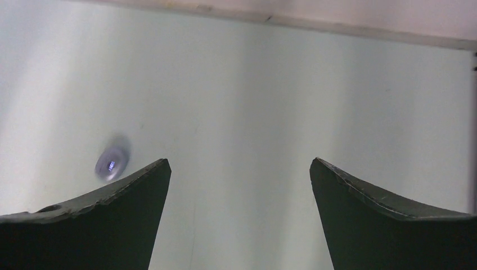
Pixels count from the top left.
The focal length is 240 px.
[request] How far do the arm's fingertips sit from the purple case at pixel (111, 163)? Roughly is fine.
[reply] 14 inches.
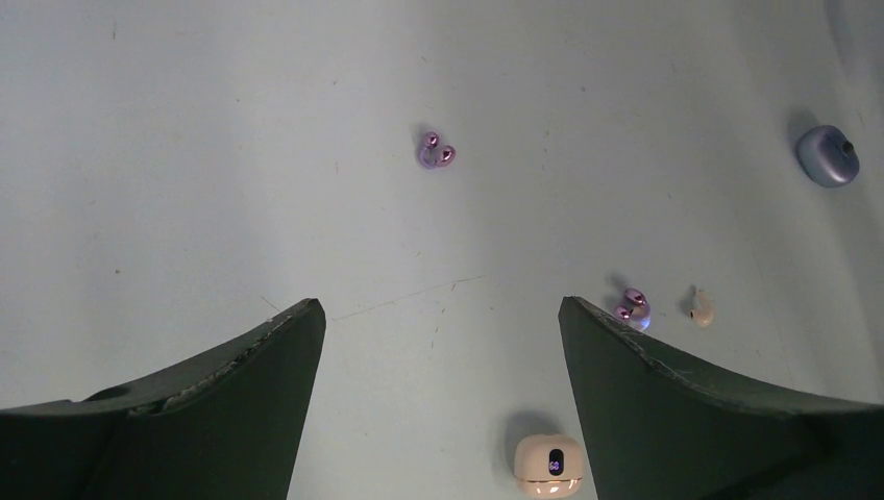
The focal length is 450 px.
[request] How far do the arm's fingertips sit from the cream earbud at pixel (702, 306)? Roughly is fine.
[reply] 14 inches.
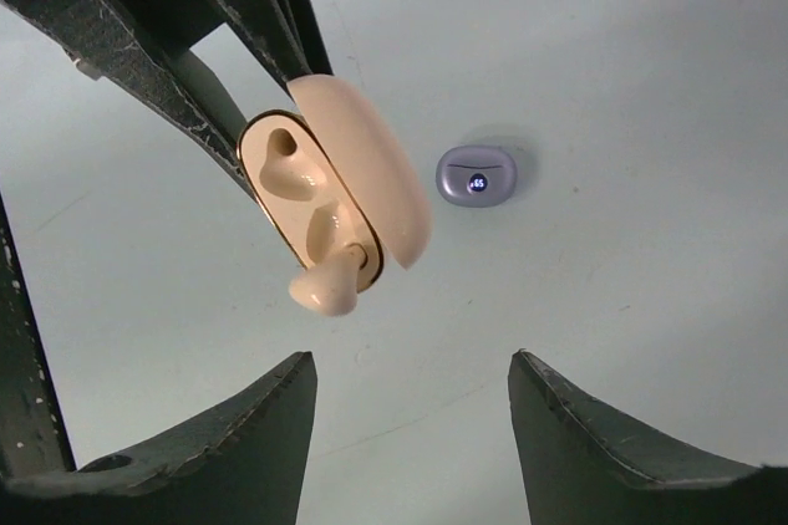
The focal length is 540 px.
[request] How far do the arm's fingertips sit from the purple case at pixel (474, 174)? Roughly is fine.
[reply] 11 inches.
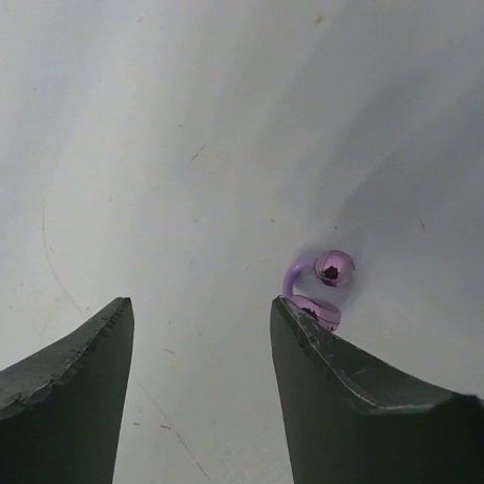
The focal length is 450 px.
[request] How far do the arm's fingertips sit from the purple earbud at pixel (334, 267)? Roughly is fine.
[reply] 2 inches.
